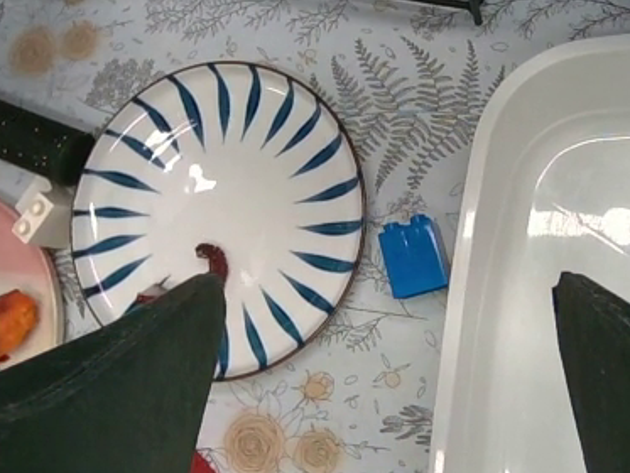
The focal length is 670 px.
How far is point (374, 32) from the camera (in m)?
0.429
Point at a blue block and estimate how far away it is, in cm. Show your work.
Location: (414, 255)
Opposite edges: (406, 224), (423, 293)
Size in the image = √((423 - 406)² + (293 - 224)²) = 71 px
Actual size ≈ 4.0 cm
Depth = focal length × actual size / size in the image = 670 × 4.0 / 71 = 37.7 cm
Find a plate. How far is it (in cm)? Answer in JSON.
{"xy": [230, 157], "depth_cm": 43.2}
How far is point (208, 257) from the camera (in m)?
0.418
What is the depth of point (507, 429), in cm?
37.4
